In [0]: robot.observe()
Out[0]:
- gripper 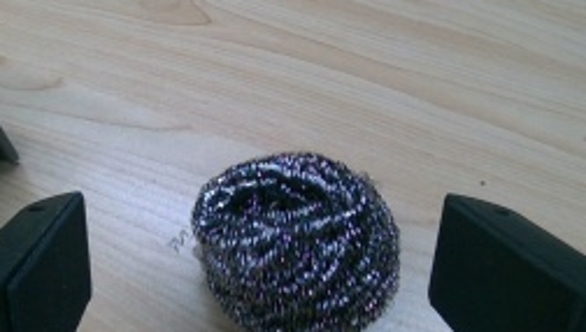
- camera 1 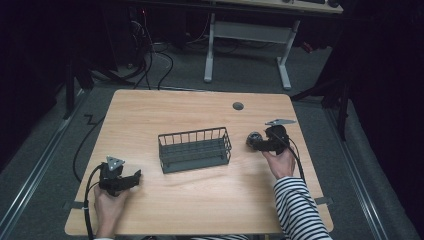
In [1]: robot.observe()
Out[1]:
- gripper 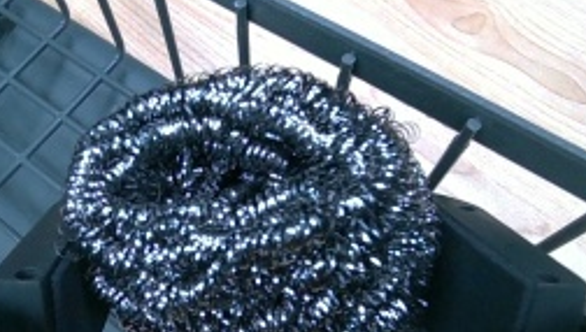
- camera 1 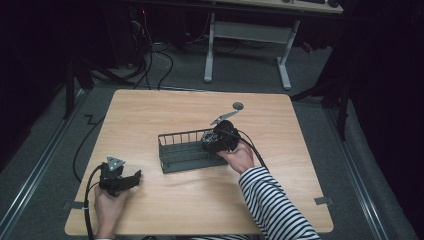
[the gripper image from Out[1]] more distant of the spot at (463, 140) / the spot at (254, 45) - The spot at (254, 45).
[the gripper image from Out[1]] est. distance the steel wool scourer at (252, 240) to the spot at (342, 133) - 0.9 inches.
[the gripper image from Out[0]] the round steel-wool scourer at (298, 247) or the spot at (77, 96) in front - The round steel-wool scourer at (298, 247).
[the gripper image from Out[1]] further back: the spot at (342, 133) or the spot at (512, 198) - The spot at (512, 198).
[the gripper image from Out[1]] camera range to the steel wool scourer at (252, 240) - 2.8 inches.
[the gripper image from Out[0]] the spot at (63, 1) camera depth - 9.7 inches.
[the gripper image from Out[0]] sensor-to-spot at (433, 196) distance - 8.2 inches.
